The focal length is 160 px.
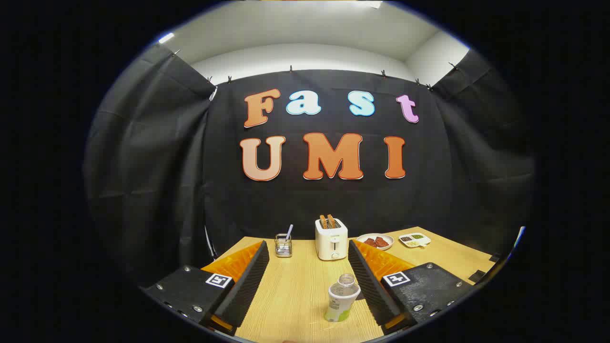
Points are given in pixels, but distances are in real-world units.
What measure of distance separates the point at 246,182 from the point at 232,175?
10.5 centimetres

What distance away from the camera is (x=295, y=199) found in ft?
2.781

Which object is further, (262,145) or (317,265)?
(262,145)

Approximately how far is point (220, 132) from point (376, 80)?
124.6 cm

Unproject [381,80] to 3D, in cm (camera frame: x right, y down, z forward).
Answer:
(58.7, -90.2, 92.4)

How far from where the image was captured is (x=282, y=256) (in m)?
0.542

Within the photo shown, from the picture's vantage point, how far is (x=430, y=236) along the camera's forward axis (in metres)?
0.612

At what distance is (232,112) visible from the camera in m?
0.883

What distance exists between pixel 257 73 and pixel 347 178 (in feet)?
3.946

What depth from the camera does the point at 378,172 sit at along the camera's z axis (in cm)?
86.6

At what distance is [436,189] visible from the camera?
2.866 ft

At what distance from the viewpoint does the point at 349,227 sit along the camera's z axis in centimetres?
84.3

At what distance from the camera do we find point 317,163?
859 mm

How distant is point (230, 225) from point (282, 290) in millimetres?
648

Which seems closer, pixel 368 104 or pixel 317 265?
pixel 317 265

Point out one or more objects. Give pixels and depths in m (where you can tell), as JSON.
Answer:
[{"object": "small white divided dish", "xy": [414, 239], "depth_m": 0.616}, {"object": "pale wooden table", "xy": [295, 295]}]

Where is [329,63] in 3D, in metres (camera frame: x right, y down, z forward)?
(0.176, -1.131, 0.978)
